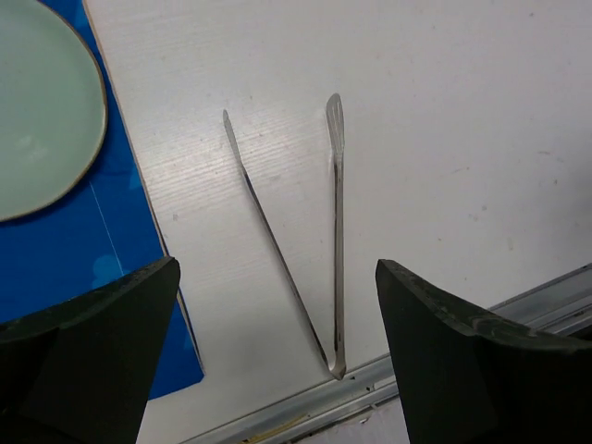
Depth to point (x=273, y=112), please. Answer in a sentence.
From the viewpoint of this photo, point (x=273, y=112) is 36.0 cm away.
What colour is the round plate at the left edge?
The plate is pale green.
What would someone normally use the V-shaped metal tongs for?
Gripping and picking up food
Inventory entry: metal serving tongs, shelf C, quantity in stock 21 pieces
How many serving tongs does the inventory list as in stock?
21 pieces
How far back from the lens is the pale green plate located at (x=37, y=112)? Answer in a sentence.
Judging by eye, the pale green plate located at (x=37, y=112) is 31.3 cm from the camera.
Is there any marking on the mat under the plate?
Yes, it has some lighter blue patches on it.
